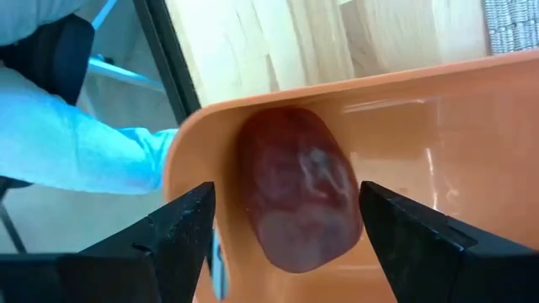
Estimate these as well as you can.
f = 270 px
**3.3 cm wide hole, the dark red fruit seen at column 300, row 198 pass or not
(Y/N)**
N

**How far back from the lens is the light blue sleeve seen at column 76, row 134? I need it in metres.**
0.594 m

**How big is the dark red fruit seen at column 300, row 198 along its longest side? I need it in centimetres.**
7.8 cm

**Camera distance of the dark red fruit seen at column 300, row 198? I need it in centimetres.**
11.9 cm

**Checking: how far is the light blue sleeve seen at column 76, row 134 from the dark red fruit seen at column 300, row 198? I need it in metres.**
0.641 m

